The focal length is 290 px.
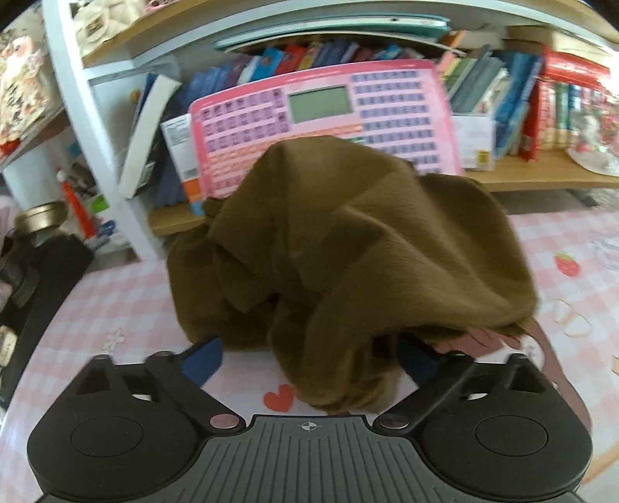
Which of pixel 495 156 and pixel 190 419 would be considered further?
pixel 495 156

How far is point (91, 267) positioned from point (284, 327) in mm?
493

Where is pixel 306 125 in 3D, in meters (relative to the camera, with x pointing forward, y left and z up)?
(0.299, 0.005, 0.159)

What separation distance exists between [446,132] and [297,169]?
233mm

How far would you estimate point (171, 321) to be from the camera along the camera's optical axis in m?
0.293

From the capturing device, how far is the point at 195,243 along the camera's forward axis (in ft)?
0.668

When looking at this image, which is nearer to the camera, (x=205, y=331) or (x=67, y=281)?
(x=205, y=331)

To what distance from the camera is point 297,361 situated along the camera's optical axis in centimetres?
17.1

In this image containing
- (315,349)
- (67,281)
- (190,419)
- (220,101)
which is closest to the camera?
(190,419)

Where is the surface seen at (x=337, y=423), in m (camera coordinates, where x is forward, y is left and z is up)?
(0.060, -0.006, -0.036)

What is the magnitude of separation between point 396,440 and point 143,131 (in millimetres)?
380

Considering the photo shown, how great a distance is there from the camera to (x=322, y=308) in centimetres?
9.9

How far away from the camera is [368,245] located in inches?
3.97

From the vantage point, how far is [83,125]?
0.261 meters

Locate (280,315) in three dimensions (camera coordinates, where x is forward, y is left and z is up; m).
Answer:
(0.190, 0.020, -0.032)

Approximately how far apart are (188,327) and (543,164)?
53.7 centimetres

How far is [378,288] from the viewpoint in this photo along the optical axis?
0.085m

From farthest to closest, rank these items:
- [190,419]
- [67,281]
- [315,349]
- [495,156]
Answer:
[67,281], [495,156], [315,349], [190,419]

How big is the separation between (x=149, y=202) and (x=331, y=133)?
0.307 meters

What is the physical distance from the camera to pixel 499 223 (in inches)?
4.89

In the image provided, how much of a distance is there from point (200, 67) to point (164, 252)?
37.6 cm

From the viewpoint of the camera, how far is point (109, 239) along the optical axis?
1.489 ft

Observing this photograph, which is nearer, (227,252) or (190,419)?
(190,419)
